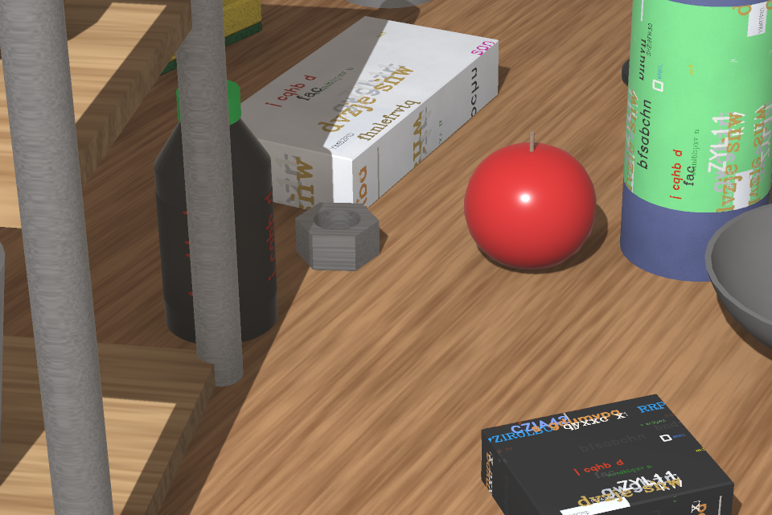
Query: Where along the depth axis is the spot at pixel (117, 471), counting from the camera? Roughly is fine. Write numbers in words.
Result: Eight hundred nine millimetres
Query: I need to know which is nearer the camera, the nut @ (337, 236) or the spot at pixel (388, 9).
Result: The nut @ (337, 236)
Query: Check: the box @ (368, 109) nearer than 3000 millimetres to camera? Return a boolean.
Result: True
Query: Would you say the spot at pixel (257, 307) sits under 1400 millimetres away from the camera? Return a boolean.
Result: True
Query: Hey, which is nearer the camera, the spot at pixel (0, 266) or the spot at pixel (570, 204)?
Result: The spot at pixel (0, 266)
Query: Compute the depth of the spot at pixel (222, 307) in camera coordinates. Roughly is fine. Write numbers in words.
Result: Eight hundred seventy-one millimetres
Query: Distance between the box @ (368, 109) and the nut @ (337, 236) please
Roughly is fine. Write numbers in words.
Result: One hundred twenty-four millimetres
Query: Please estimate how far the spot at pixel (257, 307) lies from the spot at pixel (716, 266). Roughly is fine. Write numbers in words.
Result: Two hundred twenty-five millimetres
